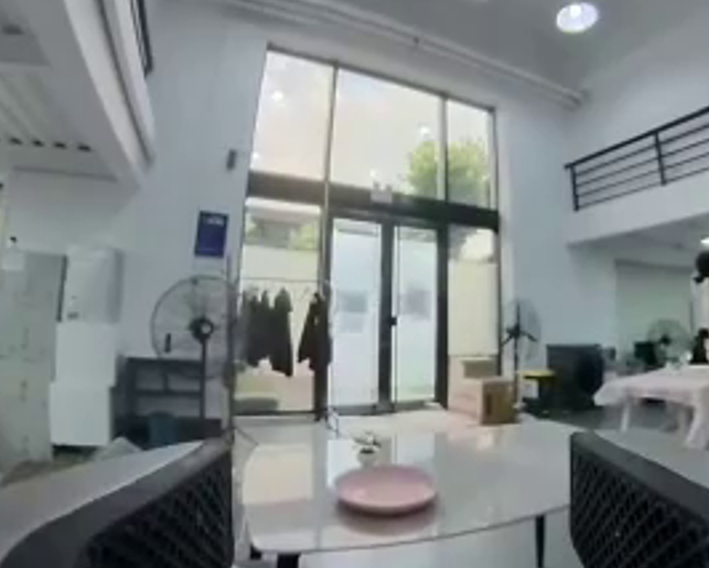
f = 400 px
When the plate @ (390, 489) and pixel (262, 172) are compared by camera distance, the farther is pixel (262, 172).
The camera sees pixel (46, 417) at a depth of 2.94 m.
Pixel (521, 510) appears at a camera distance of 0.75 m.
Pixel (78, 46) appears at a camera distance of 1.60 m.
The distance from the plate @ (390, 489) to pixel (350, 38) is 5.20 m.
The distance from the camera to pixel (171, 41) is 3.86 m.
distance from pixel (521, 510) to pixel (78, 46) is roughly 2.48 m
